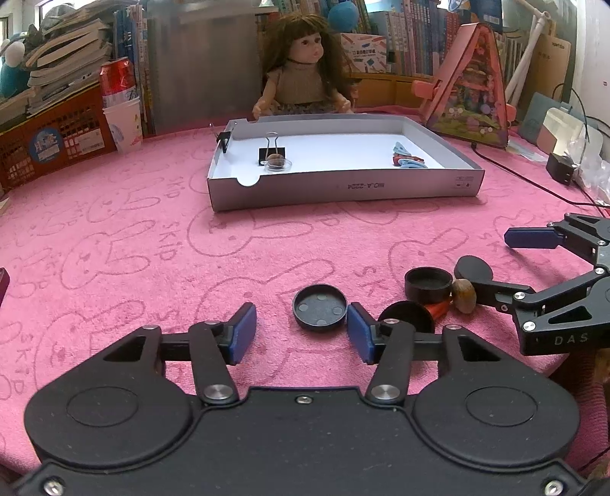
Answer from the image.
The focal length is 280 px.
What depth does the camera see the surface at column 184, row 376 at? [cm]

13.8 centimetres

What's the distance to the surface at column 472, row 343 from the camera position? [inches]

3.1 inches

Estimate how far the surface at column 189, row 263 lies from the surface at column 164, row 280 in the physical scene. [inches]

1.0 inches

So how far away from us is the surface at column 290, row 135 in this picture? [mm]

439 millimetres

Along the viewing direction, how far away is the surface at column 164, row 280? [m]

0.195 metres

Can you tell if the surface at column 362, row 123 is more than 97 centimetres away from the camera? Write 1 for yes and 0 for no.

0

